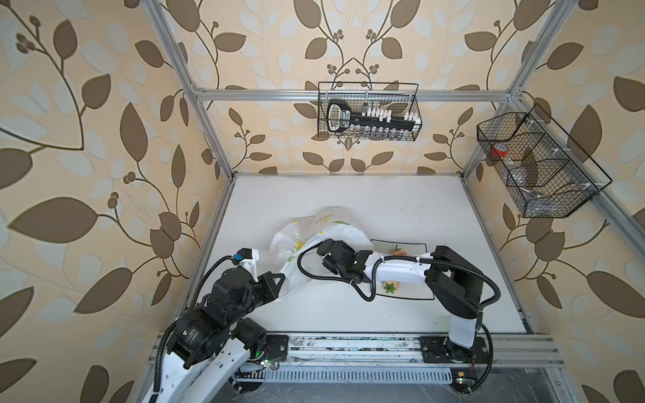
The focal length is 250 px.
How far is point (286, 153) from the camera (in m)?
1.17
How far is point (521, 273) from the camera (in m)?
0.90
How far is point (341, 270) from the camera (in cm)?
67.1
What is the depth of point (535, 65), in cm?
83.6
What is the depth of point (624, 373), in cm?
59.2
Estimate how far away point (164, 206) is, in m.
0.81
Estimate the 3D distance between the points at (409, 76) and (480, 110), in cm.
35.3
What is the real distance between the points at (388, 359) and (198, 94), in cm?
112.2
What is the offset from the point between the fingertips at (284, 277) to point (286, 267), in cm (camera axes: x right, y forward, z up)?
0.4, 1.2, 2.5
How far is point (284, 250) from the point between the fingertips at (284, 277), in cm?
11.8
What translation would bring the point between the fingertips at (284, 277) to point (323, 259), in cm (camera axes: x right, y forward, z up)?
10.8, -0.3, 5.1
